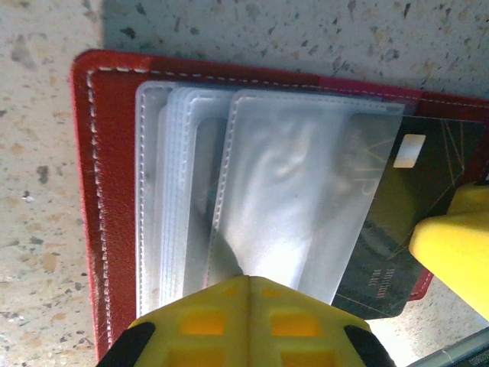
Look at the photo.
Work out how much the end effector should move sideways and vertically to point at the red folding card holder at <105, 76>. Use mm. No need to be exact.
left: 29; up: 65

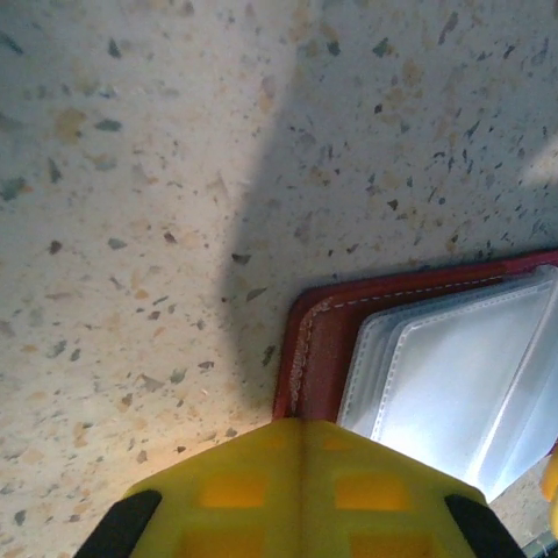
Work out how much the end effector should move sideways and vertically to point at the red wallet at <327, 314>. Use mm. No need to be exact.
right: 5; up: 29

